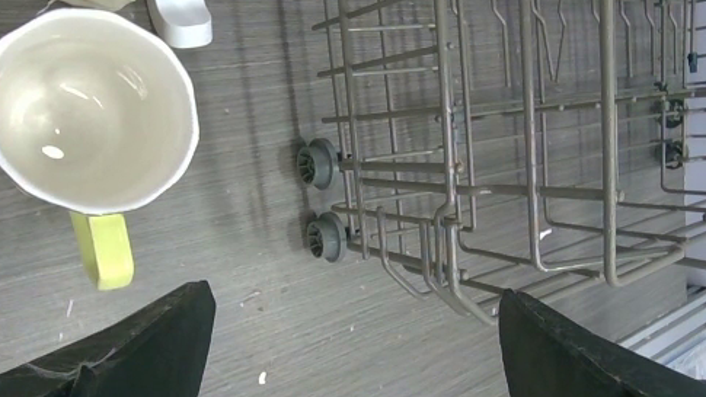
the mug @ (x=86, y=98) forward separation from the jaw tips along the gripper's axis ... 0.171 metres
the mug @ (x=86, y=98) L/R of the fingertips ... left
